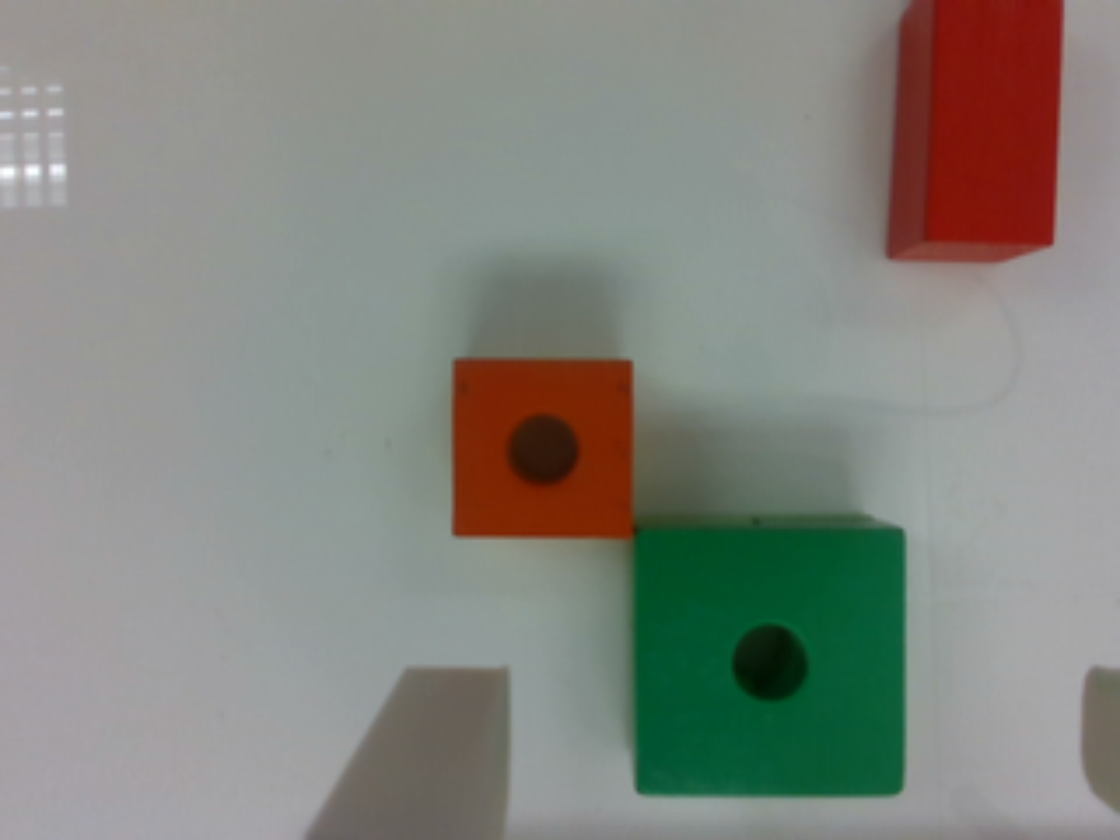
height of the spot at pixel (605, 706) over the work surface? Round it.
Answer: Approx. 0.00 metres.
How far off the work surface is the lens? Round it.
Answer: Approx. 0.26 metres.
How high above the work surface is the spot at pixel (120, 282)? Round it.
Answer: Approx. 0.00 metres.
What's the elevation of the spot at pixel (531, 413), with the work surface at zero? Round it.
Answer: Approx. 0.03 metres.
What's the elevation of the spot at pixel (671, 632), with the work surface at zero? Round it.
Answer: Approx. 0.03 metres.
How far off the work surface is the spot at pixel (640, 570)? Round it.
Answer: Approx. 0.03 metres.
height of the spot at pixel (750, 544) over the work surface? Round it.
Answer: Approx. 0.03 metres.
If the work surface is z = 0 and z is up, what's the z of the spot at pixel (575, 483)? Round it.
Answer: Approx. 0.03 metres.
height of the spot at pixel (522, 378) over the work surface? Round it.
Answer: Approx. 0.03 metres.
